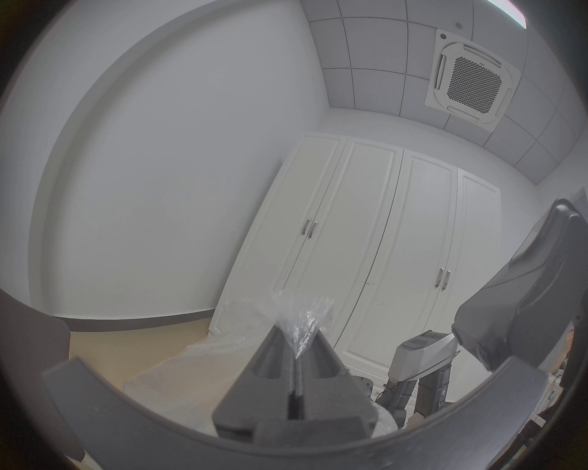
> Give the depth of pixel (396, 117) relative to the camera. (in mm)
1517 millimetres
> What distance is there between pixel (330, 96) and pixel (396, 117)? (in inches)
36.4 inches
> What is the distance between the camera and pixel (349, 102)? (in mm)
1683 millimetres
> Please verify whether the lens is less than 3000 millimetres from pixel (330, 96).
yes
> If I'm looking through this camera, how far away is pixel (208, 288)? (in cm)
115.8 centimetres
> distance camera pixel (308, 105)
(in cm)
140.5 centimetres
